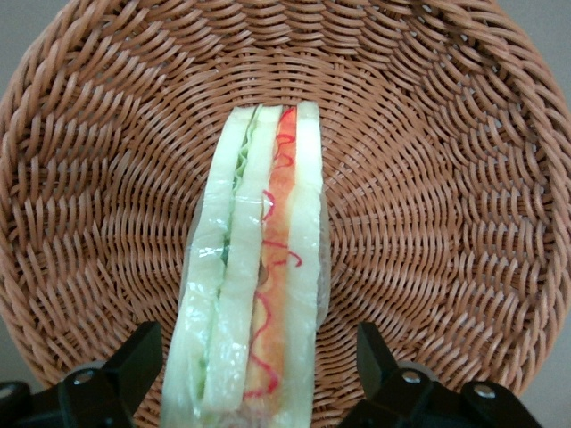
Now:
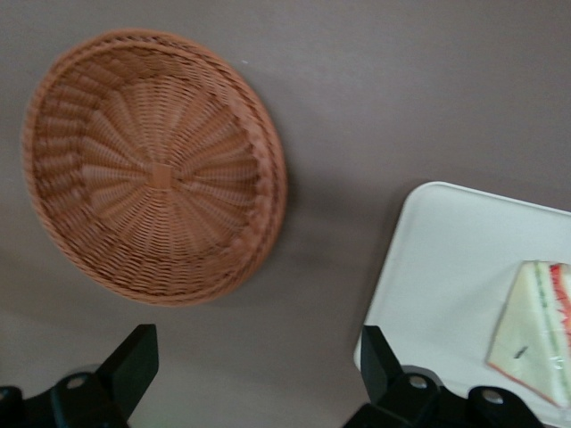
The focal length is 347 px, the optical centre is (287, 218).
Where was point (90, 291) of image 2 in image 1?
[17, 373]
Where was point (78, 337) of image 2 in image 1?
out of view
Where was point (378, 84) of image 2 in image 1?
out of view
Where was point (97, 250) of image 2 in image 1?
[83, 327]
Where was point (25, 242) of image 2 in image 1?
out of view
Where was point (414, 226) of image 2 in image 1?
out of view
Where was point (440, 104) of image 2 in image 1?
out of view
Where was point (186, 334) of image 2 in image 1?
out of view
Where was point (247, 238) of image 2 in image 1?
hidden
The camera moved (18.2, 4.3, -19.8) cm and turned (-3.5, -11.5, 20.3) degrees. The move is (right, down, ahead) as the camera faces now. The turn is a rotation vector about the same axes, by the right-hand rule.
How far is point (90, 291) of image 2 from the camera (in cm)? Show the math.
Match in image 1: (17, 373)
Lens distortion: small
With the camera's turn undone = (17, 373) rotated by (3.5, 11.5, -20.3) degrees = (174, 395)
Parallax in y = 395 - 291 = 104 px
Pixels from centre = 395 - 218 = 177 px
Depth = (focal length × move down - pixels from centre × move ahead) / parallax = (347 × 4.3 - 177 × (-19.8)) / 104 = (1492.1 - (-3504.6)) / 104 = 4996.7 / 104 = 48.0 cm
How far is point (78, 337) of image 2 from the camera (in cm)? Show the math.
Match in image 1: out of view, so can't triangulate
Depth by eye ≈ 50.1 cm
